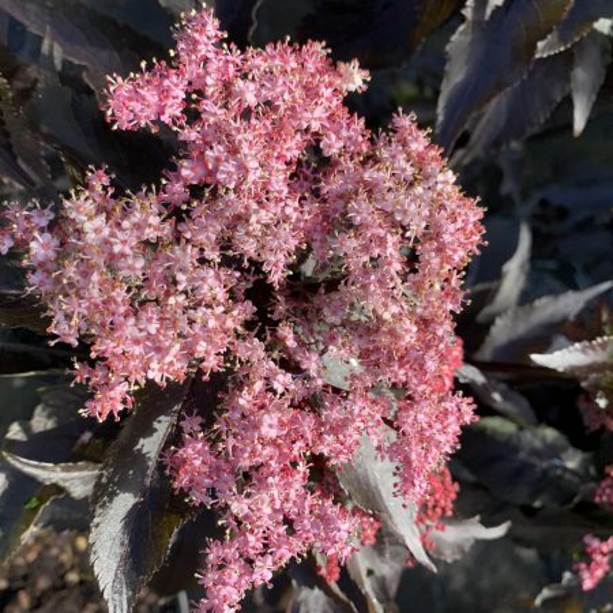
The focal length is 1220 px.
Need depth of the pointed leaflet near (383, 496) from the camera. I need it in centimetres. 41.6 cm
